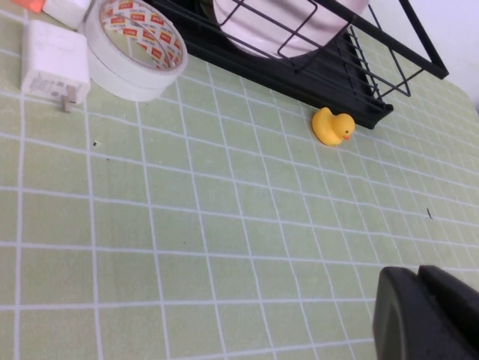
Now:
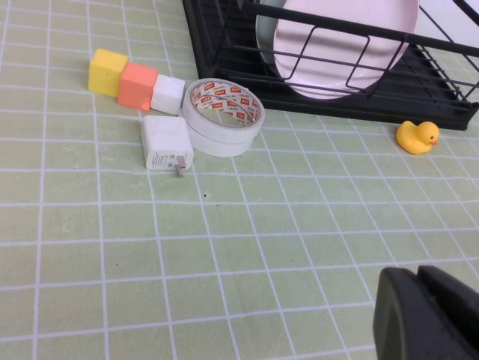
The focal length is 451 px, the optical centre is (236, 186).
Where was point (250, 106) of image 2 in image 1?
[170, 46]
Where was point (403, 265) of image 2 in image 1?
[296, 263]
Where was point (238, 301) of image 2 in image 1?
[113, 286]
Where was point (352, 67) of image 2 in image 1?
[289, 34]
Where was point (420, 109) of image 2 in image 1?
[339, 97]
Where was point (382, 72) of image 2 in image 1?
[316, 48]
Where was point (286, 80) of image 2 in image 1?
[216, 26]
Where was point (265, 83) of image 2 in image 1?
[193, 23]
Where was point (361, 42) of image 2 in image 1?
[307, 9]
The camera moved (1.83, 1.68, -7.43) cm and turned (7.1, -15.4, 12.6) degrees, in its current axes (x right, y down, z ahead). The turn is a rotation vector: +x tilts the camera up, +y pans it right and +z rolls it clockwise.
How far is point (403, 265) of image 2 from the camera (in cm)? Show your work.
In image 1: (296, 263)
Lens distortion: small
Without the rotation = (296, 263) rotated by (-7.1, 15.4, -12.6) degrees = (455, 300)
Disparity in x = 455 - 403 = 52 px
Pixels from centre = 455 - 236 = 219 px
Depth = (focal length * move right - pixels from centre * move ahead) / disparity = (451 * 1.83 - 219 * (-7.43)) / 52 = (825.33 - (-1627.17)) / 52 = 2452.5 / 52 = 47.2 cm
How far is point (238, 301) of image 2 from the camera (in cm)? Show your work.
In image 1: (113, 286)
Lens distortion: small
Without the rotation = (113, 286) rotated by (-7.1, 15.4, -12.6) degrees = (265, 354)
Disparity in y = 354 - 301 = 53 px
Pixels from centre = 354 - 186 = 168 px
Depth = (focal length * move down - pixels from centre * move ahead) / disparity = (451 * 1.68 - 168 * (-7.43)) / 53 = (757.68 - (-1248.24)) / 53 = 2005.92 / 53 = 37.8 cm
